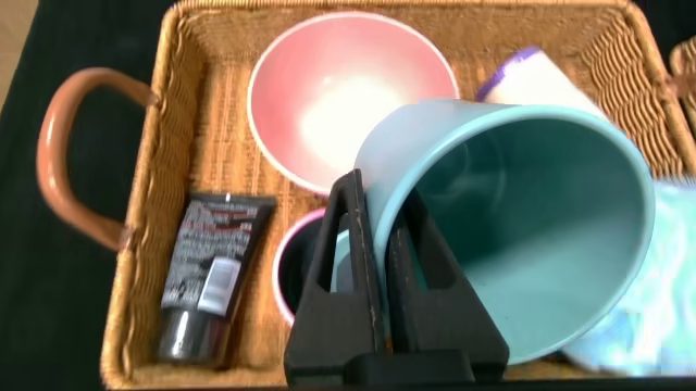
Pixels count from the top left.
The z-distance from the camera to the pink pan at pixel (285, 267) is 0.231m.
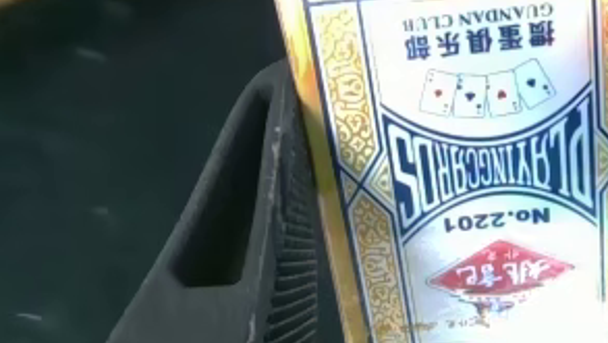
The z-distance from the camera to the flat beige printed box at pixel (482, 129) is 0.101m.
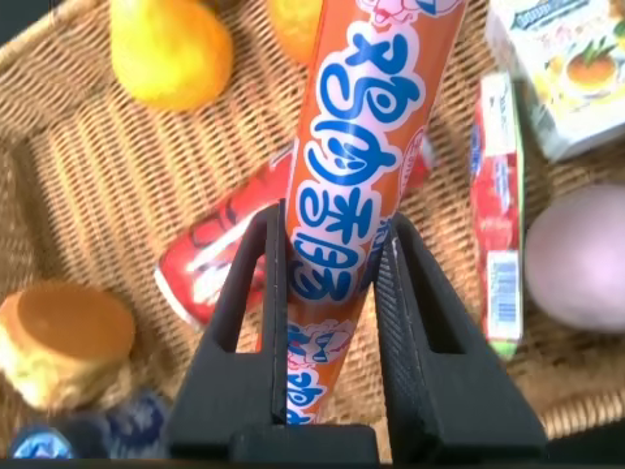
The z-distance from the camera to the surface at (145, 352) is 0.284m.
